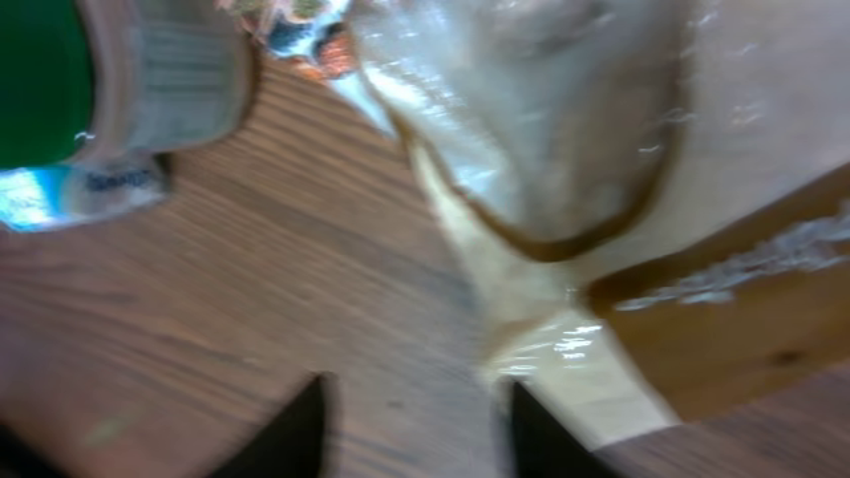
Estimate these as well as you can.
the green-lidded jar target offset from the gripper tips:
9.7 cm to the left / 6.8 cm up / 4.7 cm forward
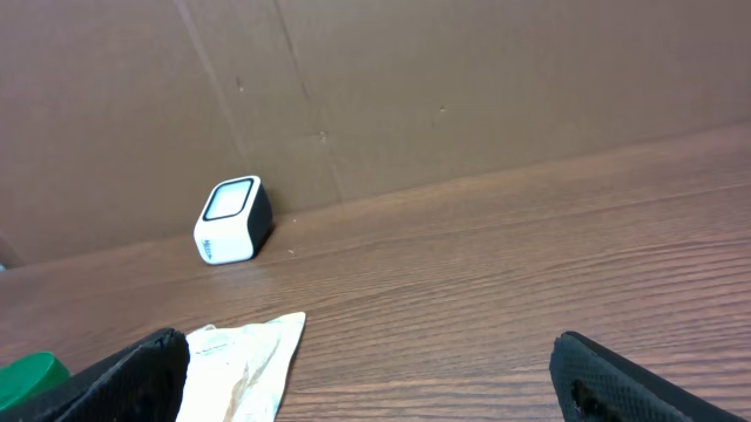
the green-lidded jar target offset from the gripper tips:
26.2 cm to the left / 16.8 cm down / 14.2 cm forward
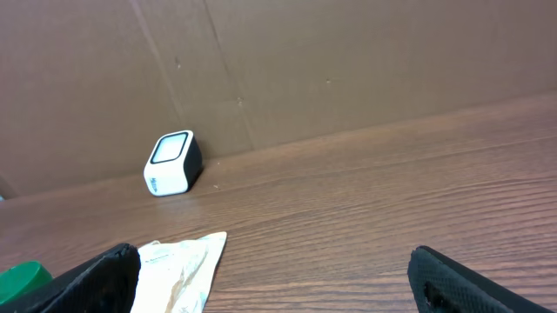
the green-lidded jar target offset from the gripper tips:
26.2 cm to the left / 16.6 cm down / 14.2 cm forward
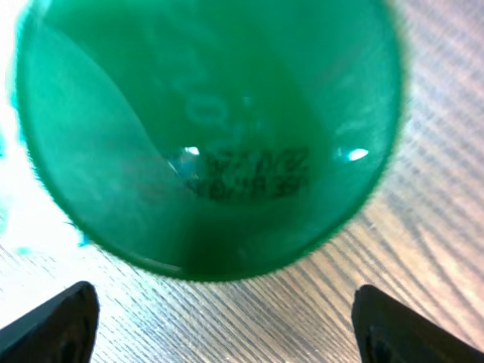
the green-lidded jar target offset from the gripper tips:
0.7 cm to the left / 4.7 cm up / 4.0 cm forward
